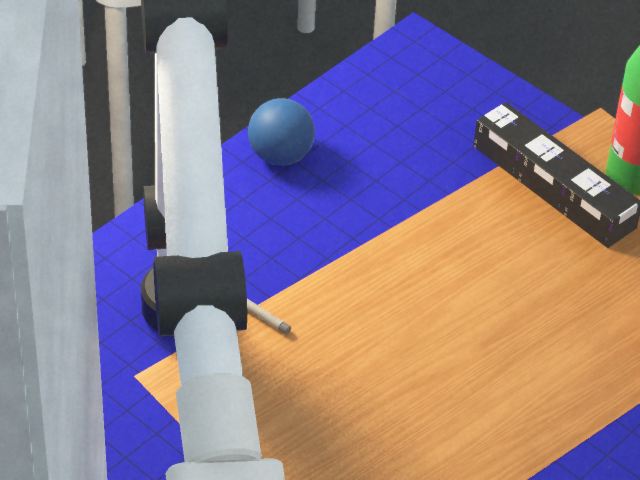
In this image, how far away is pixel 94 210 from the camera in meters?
3.02

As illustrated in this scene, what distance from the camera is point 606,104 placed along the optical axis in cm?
322.3

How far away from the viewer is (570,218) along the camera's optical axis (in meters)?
1.99

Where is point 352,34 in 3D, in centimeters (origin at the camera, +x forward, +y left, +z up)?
(331.7, -5.3, 33.6)

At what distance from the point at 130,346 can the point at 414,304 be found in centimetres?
27.0

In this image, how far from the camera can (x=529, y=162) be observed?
199.6 centimetres

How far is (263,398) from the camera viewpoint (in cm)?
182.0

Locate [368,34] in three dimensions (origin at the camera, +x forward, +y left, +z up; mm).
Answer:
(3318, -79, 337)

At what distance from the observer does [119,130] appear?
2832 mm

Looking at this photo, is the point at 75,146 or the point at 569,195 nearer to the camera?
the point at 75,146

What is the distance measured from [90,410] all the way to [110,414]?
329 mm

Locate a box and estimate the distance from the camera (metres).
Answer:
(557, 174), 1.979 metres

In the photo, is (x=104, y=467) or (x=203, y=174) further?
(x=104, y=467)

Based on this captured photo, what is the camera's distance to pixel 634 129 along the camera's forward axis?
1.96 metres

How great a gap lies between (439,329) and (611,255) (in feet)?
0.65

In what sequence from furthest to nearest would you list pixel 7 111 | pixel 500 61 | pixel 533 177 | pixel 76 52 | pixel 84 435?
pixel 500 61 → pixel 533 177 → pixel 84 435 → pixel 76 52 → pixel 7 111

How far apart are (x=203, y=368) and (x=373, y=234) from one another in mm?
598

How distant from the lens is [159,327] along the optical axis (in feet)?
4.65
